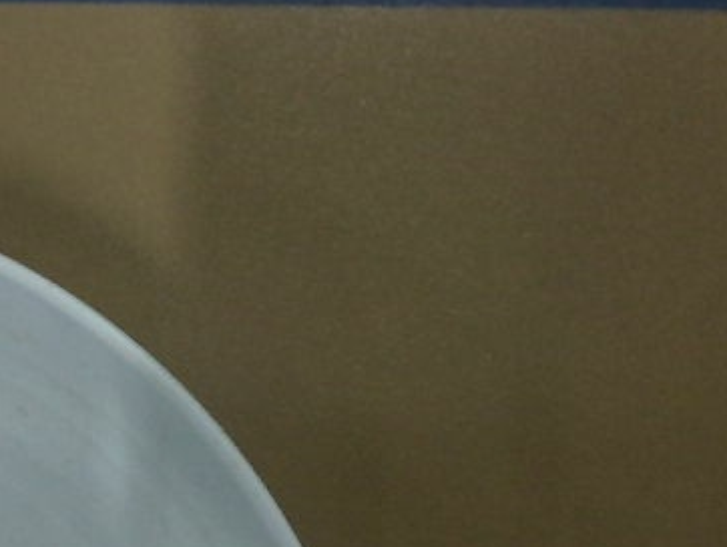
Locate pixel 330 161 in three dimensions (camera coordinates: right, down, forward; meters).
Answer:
(-0.006, -0.021, 0.179)

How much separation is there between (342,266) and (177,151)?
0.128 feet

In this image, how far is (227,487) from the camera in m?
0.15

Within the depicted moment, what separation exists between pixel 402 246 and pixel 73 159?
6.6 centimetres

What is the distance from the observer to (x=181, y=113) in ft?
0.59

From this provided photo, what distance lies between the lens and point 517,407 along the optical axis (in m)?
0.18

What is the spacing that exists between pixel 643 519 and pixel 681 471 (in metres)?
0.01

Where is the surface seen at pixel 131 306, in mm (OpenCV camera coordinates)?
(-45, 6, 176)

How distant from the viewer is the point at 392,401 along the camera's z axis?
0.17 m

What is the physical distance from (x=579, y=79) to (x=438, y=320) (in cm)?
5.2

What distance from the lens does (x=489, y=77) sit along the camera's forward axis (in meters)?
0.18

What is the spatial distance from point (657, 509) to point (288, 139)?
3.82 inches

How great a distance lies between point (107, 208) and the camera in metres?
0.18

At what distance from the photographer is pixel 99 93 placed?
0.18 metres

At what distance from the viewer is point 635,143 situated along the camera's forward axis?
18.1 cm

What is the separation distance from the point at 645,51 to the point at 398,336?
2.73 inches

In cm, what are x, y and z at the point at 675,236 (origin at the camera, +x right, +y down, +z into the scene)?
(5.7, -0.6, 17.9)

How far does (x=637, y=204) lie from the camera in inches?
7.07
